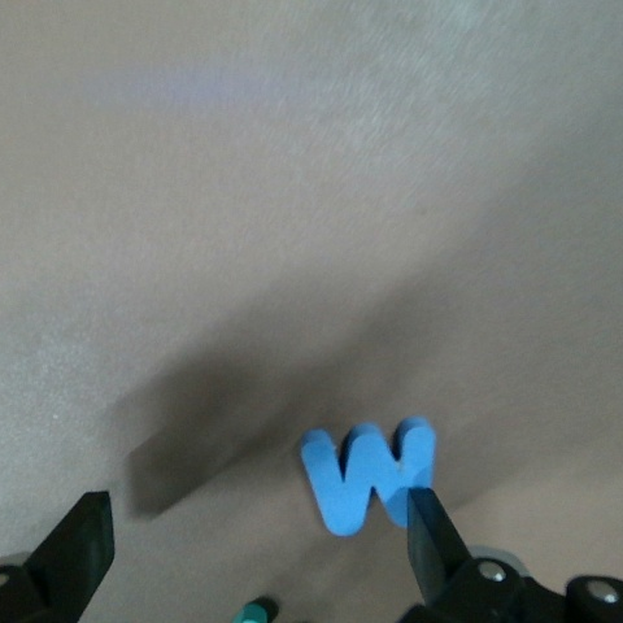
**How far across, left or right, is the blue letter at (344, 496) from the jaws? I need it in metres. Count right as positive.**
0.026

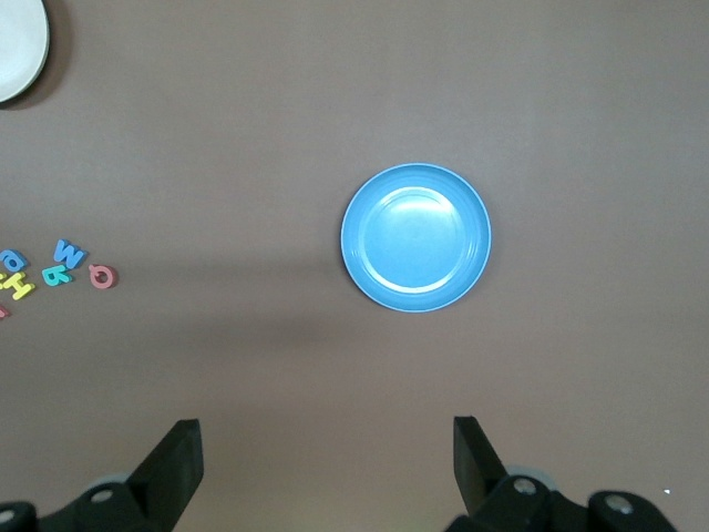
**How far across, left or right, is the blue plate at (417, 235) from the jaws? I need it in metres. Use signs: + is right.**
0.097

